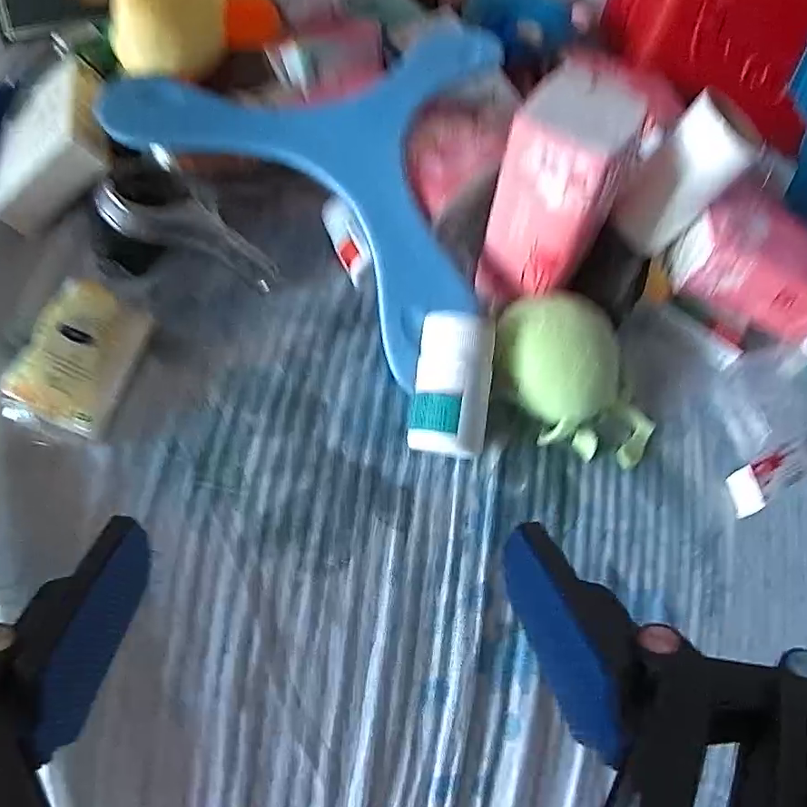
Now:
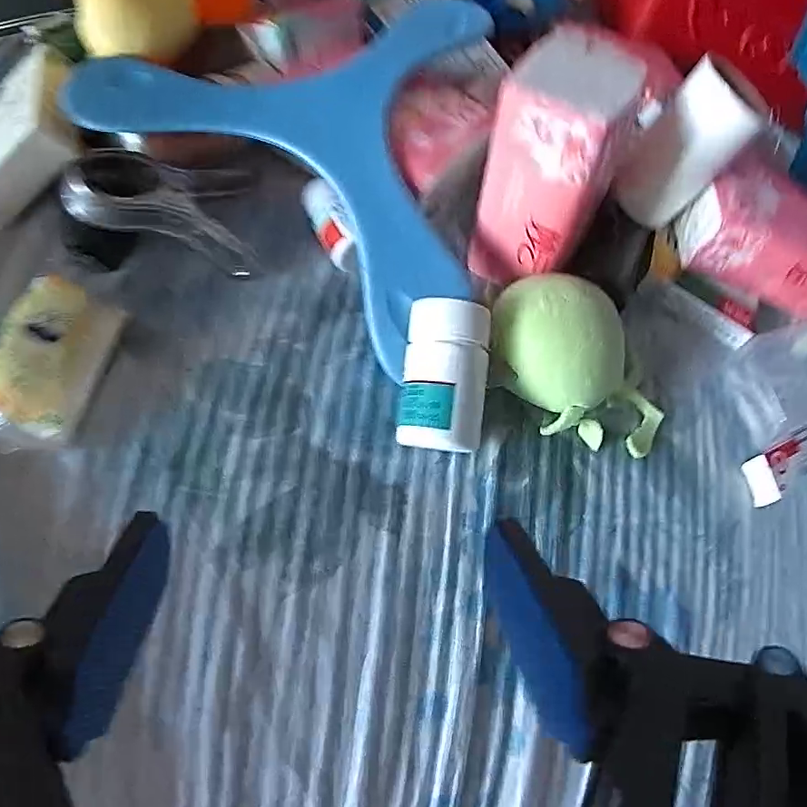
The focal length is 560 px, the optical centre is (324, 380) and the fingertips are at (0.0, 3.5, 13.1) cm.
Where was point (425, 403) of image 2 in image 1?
[434, 411]
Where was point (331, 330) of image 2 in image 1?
[347, 342]
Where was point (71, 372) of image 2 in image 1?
[101, 374]
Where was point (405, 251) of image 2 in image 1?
[418, 272]
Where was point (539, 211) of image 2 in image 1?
[543, 238]
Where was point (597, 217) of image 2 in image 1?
[596, 244]
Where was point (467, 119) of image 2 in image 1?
[478, 145]
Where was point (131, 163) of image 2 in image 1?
[160, 176]
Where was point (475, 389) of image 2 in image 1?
[479, 400]
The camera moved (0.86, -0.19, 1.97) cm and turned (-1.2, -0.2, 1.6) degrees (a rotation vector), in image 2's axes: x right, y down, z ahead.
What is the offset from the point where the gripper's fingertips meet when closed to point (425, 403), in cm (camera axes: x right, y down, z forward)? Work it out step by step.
Same point in image 1: (434, 411)
Lens distortion: small
Without the rotation = (434, 411) rotated by (1.2, 0.2, -1.6) degrees = (437, 396)
Disparity in x = 437 - 425 = 12 px
Pixels from centre = 437 - 324 = 113 px
Depth = (focal length * move right - pixels from centre * move ahead) / disparity = (560 * 0.86 - 113 * 1.97) / 12 = (481.6 - 222.61) / 12 = 258.99 / 12 = 21.6 cm
Right of the camera = (x - centre x) * depth / focal length = (425 - 324) * 21.6 / 560 = 3.9 cm
Down from the camera = (y - centre y) * depth / focal length = (403 - 380) * 21.6 / 560 = 0.9 cm
From the fingertips = (right, down, depth) - fingertips = (3.9, 0.9, 21.6) - (0.0, 3.5, 13.1) = (3.9, -2.6, 8.5) cm
Between the fingers? no
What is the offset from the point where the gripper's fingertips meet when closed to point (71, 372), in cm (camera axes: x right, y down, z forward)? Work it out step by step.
Same point in image 1: (101, 374)
Lens distortion: too large to triangulate
Depth: about 23.3 cm
Right of the camera: about -11.3 cm
Down from the camera: about -0.4 cm
From the fingertips = (right, down, depth) - fingertips = (-11.3, -0.4, 23.3) - (0.0, 3.5, 13.1) = (-11.3, -3.9, 10.2) cm
Between the fingers? no
